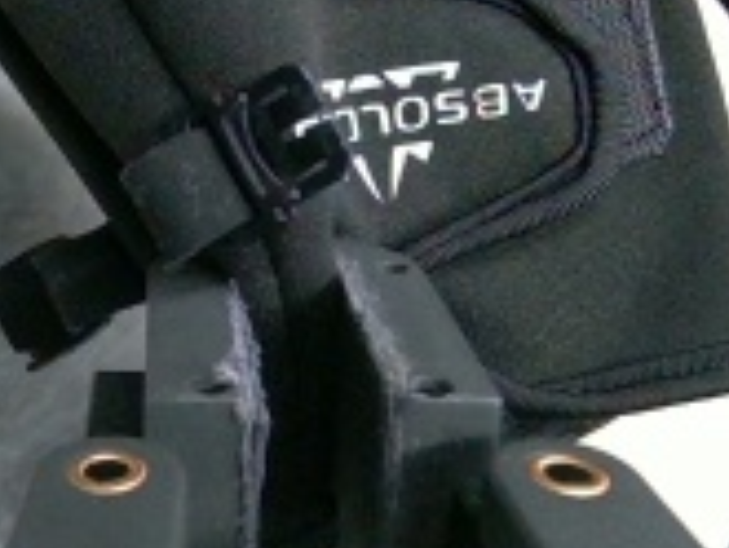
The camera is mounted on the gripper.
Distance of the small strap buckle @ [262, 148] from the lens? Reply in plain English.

Depth: 94 mm.

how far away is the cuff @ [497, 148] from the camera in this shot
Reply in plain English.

I'd estimate 124 mm.

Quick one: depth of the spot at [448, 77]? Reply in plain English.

About 118 mm.

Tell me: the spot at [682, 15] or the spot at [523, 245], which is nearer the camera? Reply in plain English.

The spot at [523, 245] is in front.

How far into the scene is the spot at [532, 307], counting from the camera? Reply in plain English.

I'd say 131 mm.

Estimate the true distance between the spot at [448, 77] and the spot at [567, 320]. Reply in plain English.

I'd say 38 mm.

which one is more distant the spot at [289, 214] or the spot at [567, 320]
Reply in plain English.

The spot at [567, 320] lies farther out.

